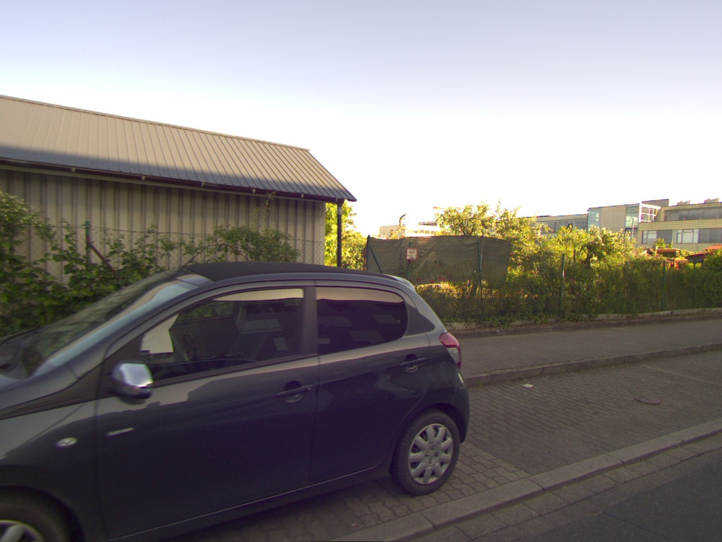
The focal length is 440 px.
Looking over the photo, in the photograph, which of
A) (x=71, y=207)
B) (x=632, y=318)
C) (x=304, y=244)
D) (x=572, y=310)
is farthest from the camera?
(x=632, y=318)

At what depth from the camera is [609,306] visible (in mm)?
10953

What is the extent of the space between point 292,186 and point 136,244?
7.93 feet

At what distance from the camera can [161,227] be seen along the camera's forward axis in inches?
251

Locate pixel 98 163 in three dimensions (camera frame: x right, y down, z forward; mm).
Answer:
(-3329, -1310, 5604)

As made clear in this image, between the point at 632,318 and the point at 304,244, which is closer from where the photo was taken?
the point at 304,244

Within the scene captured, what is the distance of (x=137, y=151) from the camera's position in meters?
6.22

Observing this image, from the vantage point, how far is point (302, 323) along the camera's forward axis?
254 centimetres

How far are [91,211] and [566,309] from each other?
931cm

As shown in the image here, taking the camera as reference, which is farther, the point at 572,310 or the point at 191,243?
the point at 572,310

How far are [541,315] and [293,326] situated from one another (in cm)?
816

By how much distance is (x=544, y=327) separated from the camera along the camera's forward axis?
358 inches

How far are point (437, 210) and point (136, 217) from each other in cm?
801

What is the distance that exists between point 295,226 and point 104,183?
2.83m

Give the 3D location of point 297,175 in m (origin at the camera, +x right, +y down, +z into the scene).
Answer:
(-1.09, -1.55, 7.53)

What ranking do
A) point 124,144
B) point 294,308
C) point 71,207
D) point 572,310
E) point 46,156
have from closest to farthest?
point 294,308
point 46,156
point 71,207
point 124,144
point 572,310

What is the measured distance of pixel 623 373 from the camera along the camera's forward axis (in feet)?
20.9

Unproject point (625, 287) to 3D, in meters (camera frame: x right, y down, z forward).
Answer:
(6.67, 0.41, 11.31)

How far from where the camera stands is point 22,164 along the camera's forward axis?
17.0 ft

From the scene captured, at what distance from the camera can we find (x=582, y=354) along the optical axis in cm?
678

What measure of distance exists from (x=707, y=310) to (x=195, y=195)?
575 inches

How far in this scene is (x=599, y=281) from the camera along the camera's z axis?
415 inches

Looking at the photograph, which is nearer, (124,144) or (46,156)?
(46,156)
